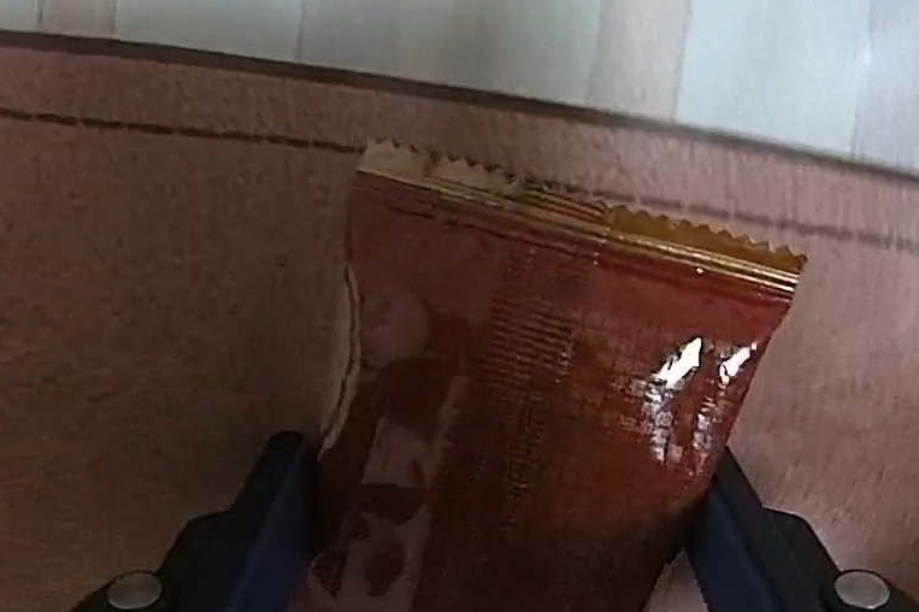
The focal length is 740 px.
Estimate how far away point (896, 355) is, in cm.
11.3
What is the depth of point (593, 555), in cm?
9.8
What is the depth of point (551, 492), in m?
0.096
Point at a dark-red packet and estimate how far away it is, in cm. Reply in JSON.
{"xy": [549, 364], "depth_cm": 9.2}
